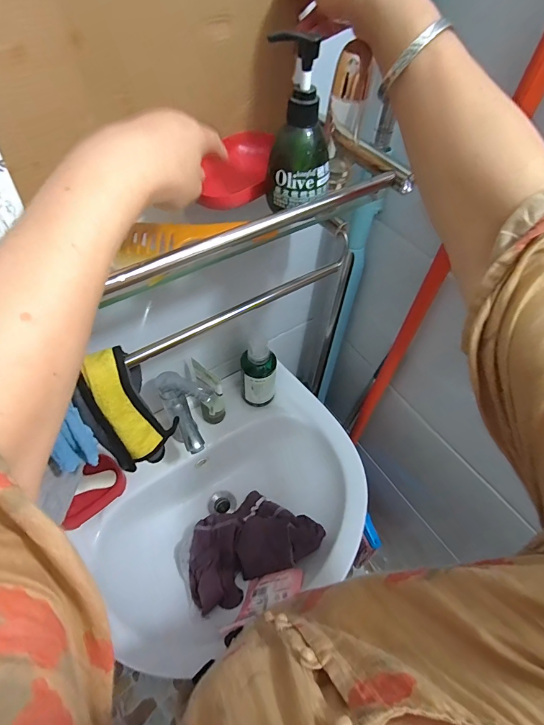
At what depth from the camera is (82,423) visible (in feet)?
1.299

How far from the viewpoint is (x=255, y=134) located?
0.433 meters

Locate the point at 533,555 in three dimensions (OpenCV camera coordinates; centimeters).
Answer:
(15.5, 11.5, 21.8)

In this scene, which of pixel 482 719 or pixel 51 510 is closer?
pixel 482 719

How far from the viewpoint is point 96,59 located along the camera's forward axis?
316mm

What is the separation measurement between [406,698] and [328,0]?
48.1 centimetres

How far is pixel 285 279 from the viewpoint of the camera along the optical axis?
2.262 feet

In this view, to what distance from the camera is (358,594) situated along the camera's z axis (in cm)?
29.7

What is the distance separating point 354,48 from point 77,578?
1.424 feet

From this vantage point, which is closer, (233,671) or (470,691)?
(470,691)

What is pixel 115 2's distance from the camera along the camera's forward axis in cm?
30.0

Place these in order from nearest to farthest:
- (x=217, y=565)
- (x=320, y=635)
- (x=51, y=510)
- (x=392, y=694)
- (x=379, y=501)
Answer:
(x=392, y=694) → (x=320, y=635) → (x=51, y=510) → (x=217, y=565) → (x=379, y=501)

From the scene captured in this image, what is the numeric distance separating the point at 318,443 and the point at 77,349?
25.29 inches

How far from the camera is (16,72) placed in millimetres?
283

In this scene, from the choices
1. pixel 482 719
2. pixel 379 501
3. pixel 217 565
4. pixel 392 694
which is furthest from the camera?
pixel 379 501

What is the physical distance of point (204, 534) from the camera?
2.354 feet

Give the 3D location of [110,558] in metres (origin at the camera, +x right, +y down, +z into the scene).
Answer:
(-0.286, 0.346, 0.651)

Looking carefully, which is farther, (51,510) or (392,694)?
(51,510)

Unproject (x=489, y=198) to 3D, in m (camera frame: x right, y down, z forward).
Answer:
(0.146, -0.110, 0.247)

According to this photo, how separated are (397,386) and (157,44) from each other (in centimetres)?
65.1

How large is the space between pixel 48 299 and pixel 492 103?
296 millimetres

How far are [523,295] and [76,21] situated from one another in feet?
1.294

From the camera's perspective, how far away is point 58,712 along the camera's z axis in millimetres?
137
